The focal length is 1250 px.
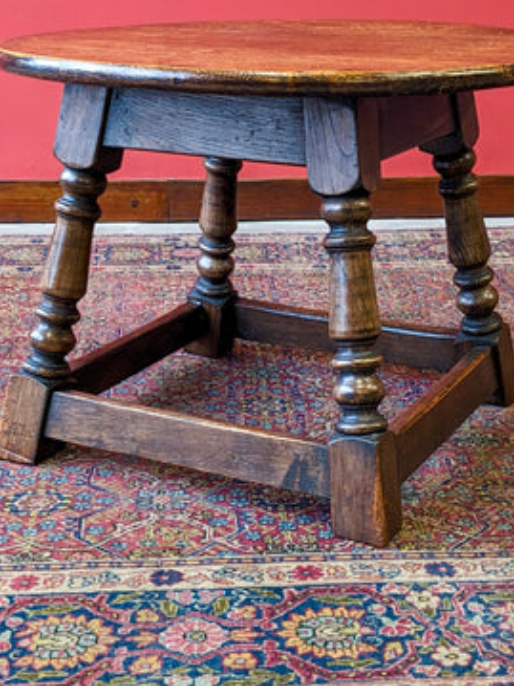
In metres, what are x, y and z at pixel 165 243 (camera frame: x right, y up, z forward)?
(-0.23, 0.25, 3.16)

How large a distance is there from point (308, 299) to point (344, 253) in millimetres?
1066

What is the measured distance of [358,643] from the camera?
1.44 m

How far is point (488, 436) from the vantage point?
6.67ft

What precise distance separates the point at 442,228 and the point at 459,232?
1228 mm

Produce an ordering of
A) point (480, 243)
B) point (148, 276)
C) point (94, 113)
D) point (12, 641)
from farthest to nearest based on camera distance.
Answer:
point (148, 276), point (480, 243), point (94, 113), point (12, 641)

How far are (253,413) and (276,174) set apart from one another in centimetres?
136

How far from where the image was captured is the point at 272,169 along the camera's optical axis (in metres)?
3.33

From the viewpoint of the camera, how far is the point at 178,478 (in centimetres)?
188

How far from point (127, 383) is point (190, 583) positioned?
0.77 metres

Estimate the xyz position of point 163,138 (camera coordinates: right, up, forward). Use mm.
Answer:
(-132, 288, 1744)

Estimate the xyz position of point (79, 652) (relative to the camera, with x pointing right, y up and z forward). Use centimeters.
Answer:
(-20, -35, 143)

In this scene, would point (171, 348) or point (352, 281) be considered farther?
point (171, 348)

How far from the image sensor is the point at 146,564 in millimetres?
1615

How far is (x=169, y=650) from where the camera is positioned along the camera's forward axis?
1.43 meters

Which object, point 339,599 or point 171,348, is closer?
point 339,599

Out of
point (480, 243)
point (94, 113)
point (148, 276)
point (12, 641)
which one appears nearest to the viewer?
point (12, 641)

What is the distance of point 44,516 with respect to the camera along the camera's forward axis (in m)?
1.75

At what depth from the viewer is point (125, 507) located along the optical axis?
5.84 feet

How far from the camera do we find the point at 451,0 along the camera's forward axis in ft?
10.6

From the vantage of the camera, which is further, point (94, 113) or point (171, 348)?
point (171, 348)

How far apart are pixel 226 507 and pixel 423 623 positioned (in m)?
0.40

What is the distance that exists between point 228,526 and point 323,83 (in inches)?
24.3
